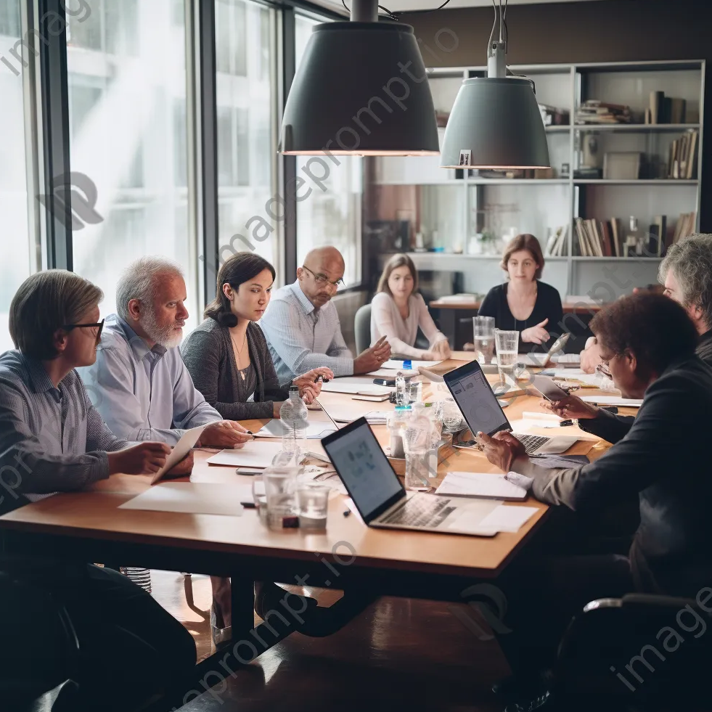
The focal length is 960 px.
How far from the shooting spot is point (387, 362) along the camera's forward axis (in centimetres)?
465

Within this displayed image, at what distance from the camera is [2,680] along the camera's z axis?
2.04m

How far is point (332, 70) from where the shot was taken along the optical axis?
2.16 meters

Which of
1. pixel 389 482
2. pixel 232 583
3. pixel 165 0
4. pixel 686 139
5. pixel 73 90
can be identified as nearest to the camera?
pixel 389 482

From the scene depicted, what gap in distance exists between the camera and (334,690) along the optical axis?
3.00 m

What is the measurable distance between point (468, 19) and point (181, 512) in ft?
19.1

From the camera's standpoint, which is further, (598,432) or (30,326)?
(598,432)

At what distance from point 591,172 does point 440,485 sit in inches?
194

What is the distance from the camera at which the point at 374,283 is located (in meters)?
7.76

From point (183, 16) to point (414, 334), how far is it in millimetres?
2118

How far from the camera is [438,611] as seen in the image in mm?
3656

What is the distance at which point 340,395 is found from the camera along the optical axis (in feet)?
12.7

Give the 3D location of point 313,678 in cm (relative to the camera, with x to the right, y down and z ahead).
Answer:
(-14, 104, 308)

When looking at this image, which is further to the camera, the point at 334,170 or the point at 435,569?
the point at 334,170

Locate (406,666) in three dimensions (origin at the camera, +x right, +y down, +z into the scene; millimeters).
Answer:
(166, 1030, 3177)

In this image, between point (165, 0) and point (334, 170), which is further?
point (334, 170)

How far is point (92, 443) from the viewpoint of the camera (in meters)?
2.71

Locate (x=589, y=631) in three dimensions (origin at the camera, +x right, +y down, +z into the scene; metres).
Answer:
(0.50, 0.58, 2.03)

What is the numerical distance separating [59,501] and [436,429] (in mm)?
1115

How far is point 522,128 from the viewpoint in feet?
11.5

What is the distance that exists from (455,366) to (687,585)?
7.91ft

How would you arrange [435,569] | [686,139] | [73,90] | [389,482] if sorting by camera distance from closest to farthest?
1. [435,569]
2. [389,482]
3. [73,90]
4. [686,139]

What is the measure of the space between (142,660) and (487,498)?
92 cm
